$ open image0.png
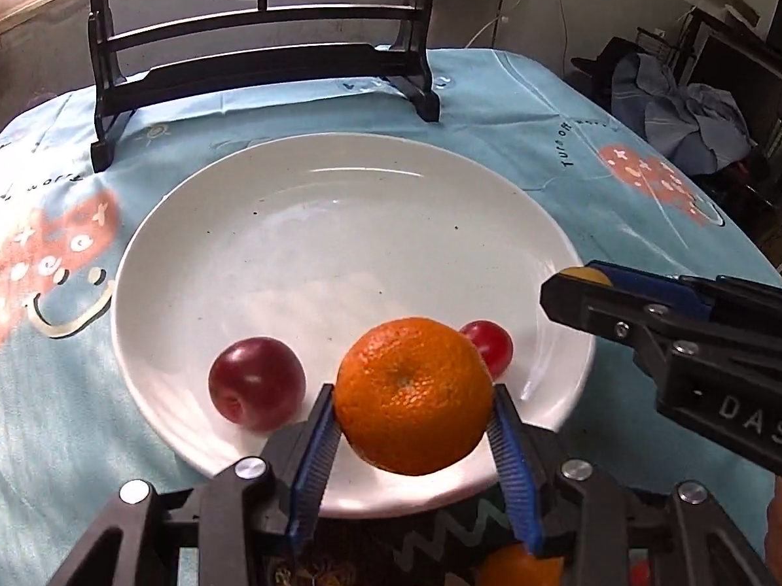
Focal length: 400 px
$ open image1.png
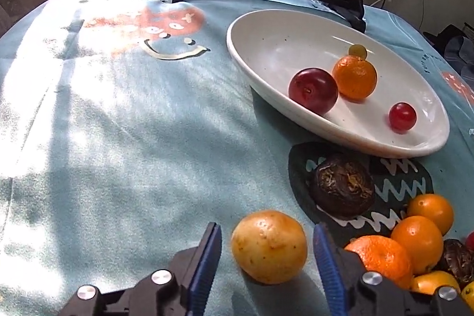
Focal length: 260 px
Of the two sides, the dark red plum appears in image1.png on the right.
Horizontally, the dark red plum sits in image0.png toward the left.
